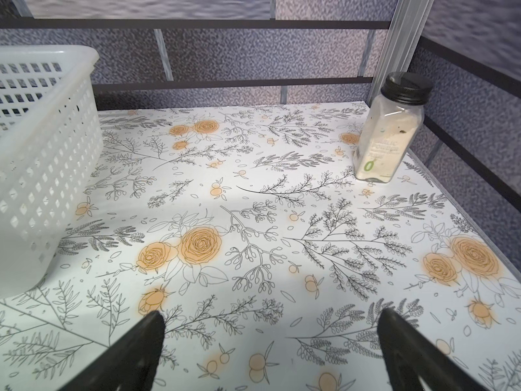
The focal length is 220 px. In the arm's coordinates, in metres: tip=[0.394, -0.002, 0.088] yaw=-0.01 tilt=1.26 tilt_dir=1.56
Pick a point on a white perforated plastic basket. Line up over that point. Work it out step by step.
White perforated plastic basket: at (28, 143)
Going straight down, the gripper lands at: (268, 363)
Gap right in the picture ≈ -0.151 m
Gap up in the picture ≈ 0.083 m
Picture right, in the arm's axes = (cos(yaw), sin(yaw)) = (cos(-0.01), sin(-0.01)) = (1.000, -0.010)
Picture up, in the arm's axes = (-sin(yaw), cos(yaw)) = (0.010, 1.000)
Move = gap right × picture right + gap up × picture up = -0.151 × (1.000, -0.010) + 0.083 × (0.010, 1.000) = (-0.150, 0.085) m
Goal = tip + move = (0.394, -0.002) + (-0.150, 0.085) = (0.244, 0.083) m
Length of the move = √((-0.150)² + 0.085²) = 0.172 m
Lined up to begin with (within 0.02 m)? 0.172 ≥ 0.02, so no
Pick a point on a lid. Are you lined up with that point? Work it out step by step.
Lid: at (407, 87)
Going straight down, the gripper lands at: (268, 363)
Gap right in the picture ≈ 0.129 m
Gap up in the picture ≈ 0.185 m
Picture right, in the arm's axes = (cos(yaw), sin(yaw)) = (cos(-0.01), sin(-0.01)) = (1.000, -0.010)
Picture up, in the arm's axes = (-sin(yaw), cos(yaw)) = (0.010, 1.000)
Move = gap right × picture right + gap up × picture up = 0.129 × (1.000, -0.010) + 0.185 × (0.010, 1.000) = (0.131, 0.184) m
Goal = tip + move = (0.394, -0.002) + (0.131, 0.184) = (0.525, 0.182) m
Length of the move = √(0.131² + 0.184²) = 0.226 m
Lined up (within 0.02 m)? 0.226 ≥ 0.02, so no
